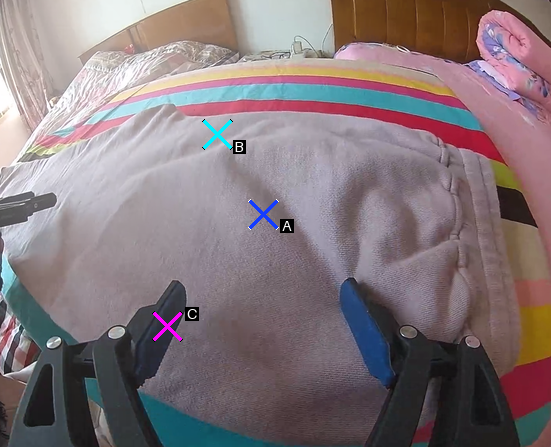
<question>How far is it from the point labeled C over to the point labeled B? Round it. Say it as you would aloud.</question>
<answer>twenty centimetres</answer>
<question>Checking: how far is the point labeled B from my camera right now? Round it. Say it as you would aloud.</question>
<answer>twenty-three centimetres</answer>
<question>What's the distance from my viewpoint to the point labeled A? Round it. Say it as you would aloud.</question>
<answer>fifteen centimetres</answer>
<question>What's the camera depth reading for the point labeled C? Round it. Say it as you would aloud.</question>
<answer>eight centimetres</answer>
